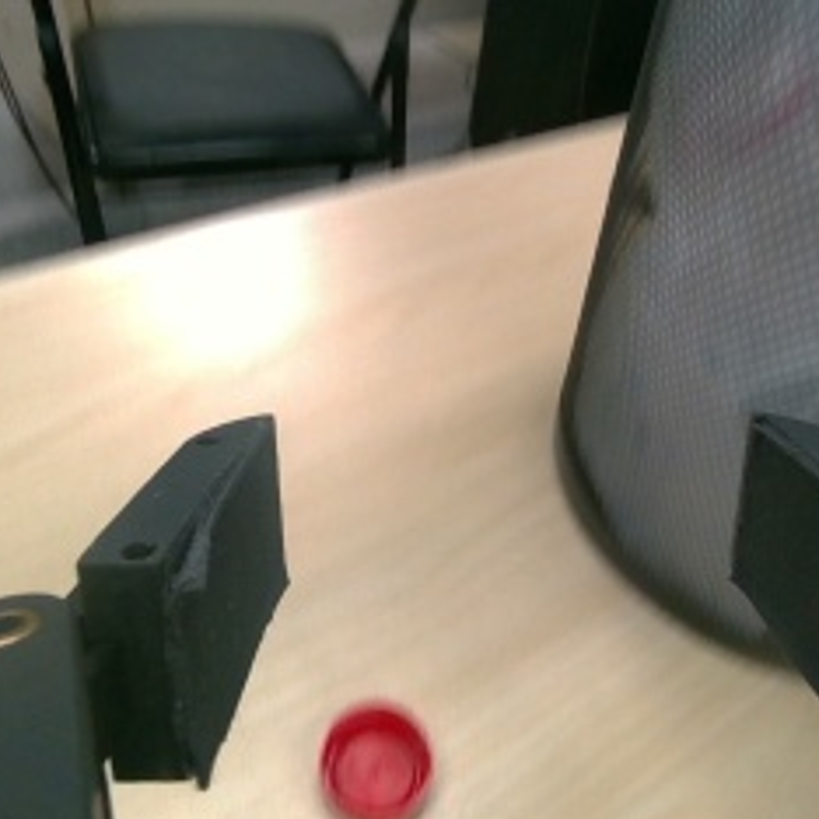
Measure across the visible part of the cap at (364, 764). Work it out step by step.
Actual size ≈ 3.2 cm
Opposite edges: (320, 764), (432, 764)
Apparent size = 432 − 320 = 112 px
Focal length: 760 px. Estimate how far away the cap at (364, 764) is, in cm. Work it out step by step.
Distance = focal length × actual size ÷ apparent size = 760 × 3.2 ÷ 112 = 21.7 cm
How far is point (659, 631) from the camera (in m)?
0.268
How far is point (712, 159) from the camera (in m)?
0.188
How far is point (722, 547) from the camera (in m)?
0.241
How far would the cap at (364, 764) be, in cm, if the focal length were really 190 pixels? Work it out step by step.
Distance = focal length × actual size ÷ apparent size = 190 × 3.2 ÷ 112 = 5.4 cm
